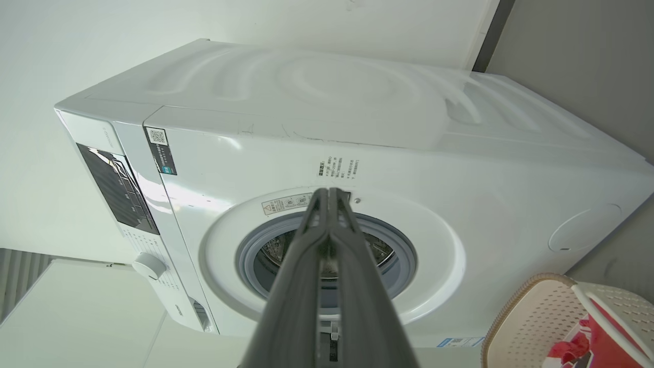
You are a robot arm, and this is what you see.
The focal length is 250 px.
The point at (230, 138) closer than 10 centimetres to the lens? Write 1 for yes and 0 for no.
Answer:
0
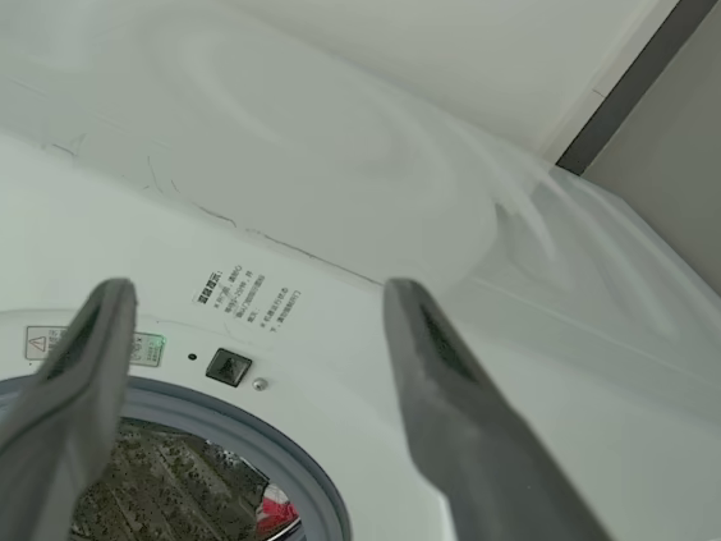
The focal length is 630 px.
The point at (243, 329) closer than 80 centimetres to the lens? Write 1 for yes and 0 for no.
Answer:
1
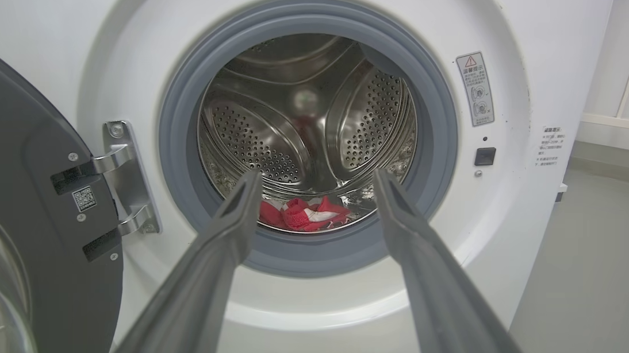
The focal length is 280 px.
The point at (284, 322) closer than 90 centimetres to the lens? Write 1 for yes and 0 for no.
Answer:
1
